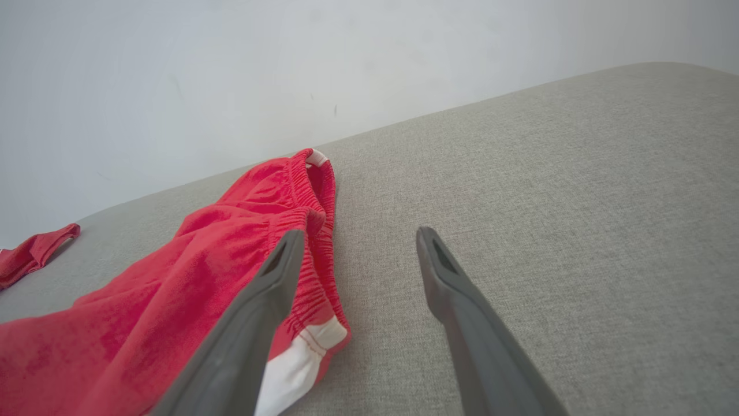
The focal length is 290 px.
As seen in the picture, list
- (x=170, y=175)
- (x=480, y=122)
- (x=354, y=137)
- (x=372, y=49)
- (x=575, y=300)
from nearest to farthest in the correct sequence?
(x=575, y=300)
(x=480, y=122)
(x=354, y=137)
(x=372, y=49)
(x=170, y=175)

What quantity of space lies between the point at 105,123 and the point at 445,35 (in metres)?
0.71

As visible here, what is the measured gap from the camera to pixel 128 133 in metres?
0.59

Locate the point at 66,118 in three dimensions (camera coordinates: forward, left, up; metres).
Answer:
(0.573, 0.664, 0.243)

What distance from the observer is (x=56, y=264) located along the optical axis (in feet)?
1.13

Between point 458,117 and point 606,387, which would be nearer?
point 606,387

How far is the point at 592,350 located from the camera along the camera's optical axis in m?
0.12

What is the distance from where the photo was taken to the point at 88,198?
2.282 feet

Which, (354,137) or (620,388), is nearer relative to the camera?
(620,388)

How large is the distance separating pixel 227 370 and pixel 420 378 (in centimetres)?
9.8

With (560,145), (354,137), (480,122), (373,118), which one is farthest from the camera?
(373,118)

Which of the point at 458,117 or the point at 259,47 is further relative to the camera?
the point at 259,47

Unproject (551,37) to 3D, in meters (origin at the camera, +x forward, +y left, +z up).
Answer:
(0.456, -0.299, 0.320)

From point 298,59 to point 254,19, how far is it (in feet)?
0.30

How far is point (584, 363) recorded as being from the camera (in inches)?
4.63

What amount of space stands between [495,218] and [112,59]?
0.73 m

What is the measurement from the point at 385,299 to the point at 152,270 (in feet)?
0.47

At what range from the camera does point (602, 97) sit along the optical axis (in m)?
0.28

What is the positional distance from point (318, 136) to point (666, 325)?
567mm

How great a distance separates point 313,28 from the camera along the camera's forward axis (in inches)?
18.46

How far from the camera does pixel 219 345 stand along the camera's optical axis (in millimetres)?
63

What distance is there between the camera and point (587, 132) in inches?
9.14

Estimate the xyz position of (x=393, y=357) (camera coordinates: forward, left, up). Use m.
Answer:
(0.141, -0.011, -0.064)
